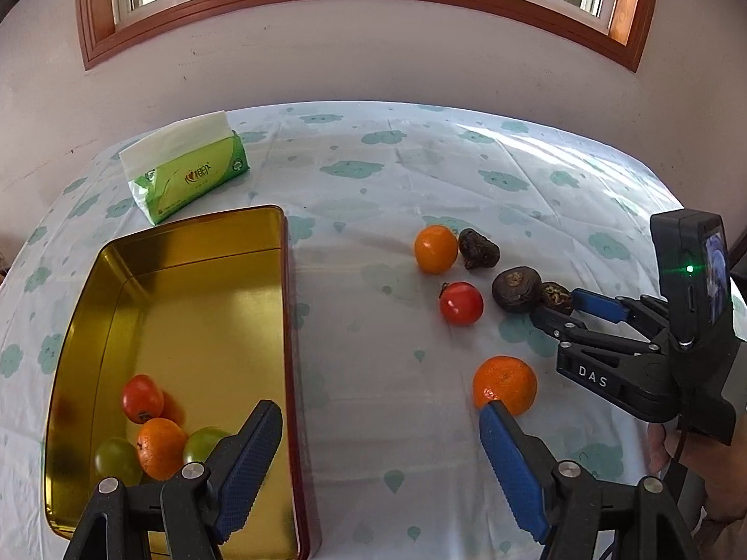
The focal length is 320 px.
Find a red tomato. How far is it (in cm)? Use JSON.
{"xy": [460, 300], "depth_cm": 21.5}
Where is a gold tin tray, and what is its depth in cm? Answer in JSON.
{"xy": [187, 303], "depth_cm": 22.8}
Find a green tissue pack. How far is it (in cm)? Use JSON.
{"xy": [187, 159], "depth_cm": 26.6}
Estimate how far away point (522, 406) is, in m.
0.175
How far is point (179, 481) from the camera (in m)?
0.063
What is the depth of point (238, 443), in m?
0.083
